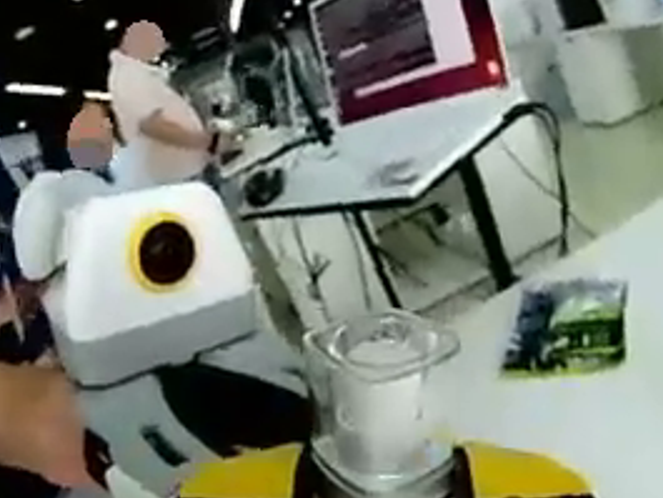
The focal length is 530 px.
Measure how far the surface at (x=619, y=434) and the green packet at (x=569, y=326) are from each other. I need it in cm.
16.0cm
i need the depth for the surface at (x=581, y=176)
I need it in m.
2.825m
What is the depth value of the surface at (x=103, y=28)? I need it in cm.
454.4cm
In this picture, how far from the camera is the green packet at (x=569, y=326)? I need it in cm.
47.9cm
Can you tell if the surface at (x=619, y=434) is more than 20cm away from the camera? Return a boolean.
true
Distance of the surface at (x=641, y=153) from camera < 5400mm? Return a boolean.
true
